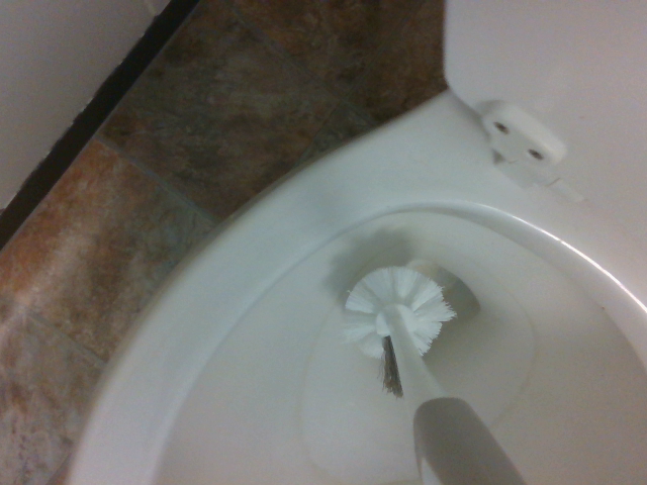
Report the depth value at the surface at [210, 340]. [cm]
around 31.8 centimeters
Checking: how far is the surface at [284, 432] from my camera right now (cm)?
around 45.3 centimeters
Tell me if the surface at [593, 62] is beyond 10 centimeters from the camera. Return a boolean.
true
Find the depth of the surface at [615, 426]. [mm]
around 407 millimeters
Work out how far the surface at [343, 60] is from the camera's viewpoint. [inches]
around 26.9 inches
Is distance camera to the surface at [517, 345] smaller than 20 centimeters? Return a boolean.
false
